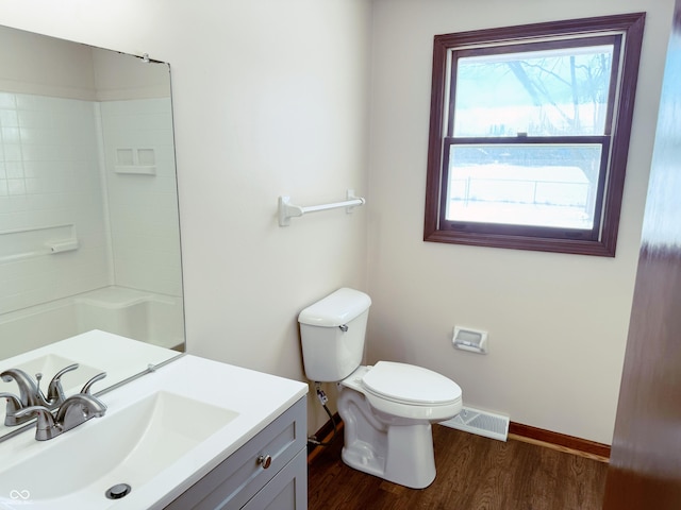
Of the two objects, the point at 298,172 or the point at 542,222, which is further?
the point at 542,222

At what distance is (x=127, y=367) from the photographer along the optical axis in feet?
4.35

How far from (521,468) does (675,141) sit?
7.45ft

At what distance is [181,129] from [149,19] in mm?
308

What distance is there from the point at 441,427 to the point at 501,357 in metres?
0.55

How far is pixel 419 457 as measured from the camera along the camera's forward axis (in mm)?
2104

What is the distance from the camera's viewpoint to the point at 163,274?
1421 millimetres

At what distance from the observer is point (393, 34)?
2527 millimetres

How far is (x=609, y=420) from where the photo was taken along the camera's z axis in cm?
235

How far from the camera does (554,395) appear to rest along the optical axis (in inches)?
96.5

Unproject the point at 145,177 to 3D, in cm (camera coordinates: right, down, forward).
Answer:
(-58, -23, 134)

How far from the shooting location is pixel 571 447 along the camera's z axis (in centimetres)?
244

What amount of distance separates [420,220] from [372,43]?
1050 mm

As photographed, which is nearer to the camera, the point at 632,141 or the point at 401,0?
the point at 632,141

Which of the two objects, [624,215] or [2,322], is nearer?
[2,322]

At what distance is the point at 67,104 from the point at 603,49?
2270mm

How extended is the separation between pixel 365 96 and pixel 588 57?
113cm

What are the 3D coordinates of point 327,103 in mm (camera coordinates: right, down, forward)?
(-65, -738, 2199)

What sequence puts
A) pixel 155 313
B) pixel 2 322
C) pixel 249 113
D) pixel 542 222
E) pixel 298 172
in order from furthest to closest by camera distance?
1. pixel 542 222
2. pixel 298 172
3. pixel 249 113
4. pixel 155 313
5. pixel 2 322

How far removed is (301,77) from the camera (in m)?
1.98

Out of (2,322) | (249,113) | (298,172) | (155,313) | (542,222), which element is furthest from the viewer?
(542,222)

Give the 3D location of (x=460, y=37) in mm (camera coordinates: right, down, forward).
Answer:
(629, -1143, 2373)

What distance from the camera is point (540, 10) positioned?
219cm
